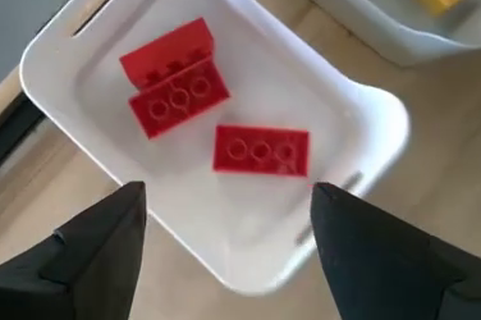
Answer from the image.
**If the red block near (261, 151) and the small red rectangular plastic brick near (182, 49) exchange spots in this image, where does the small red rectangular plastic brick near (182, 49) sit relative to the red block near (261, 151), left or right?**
right

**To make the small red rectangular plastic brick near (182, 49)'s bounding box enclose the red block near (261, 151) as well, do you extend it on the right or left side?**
right

